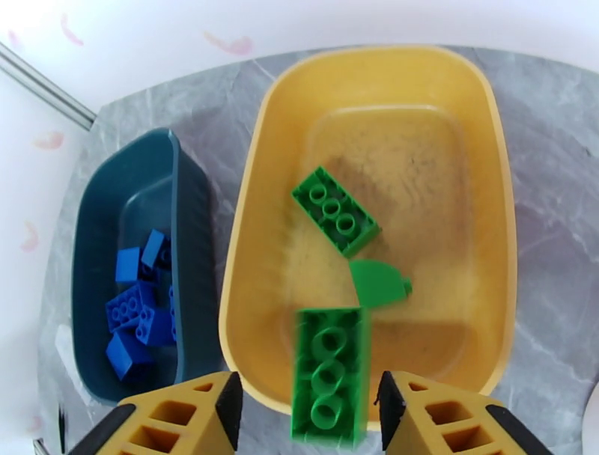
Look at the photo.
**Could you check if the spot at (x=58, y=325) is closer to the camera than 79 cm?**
yes

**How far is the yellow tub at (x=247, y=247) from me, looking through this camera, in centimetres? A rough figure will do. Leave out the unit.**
20

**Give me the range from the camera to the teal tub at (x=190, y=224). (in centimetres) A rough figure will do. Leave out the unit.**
24

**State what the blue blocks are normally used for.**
They are toy building bricks, normally used for putting together models and structures.

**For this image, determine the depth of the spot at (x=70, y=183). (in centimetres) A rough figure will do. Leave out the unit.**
44

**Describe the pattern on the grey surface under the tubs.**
Marble-like veining

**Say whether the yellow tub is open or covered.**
The yellow tub is open, with no lid on it.

